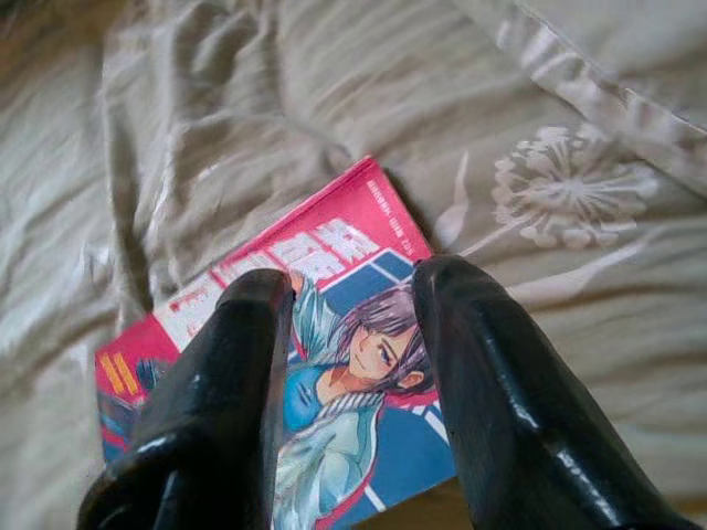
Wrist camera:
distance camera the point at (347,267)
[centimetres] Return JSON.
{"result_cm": 20.9}

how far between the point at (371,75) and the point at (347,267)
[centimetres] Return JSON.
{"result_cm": 11.9}

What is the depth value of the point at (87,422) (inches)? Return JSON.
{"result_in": 10.3}

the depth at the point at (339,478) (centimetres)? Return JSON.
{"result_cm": 17.7}

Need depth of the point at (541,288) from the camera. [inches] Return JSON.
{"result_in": 6.8}

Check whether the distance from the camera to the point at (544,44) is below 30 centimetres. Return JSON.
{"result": true}

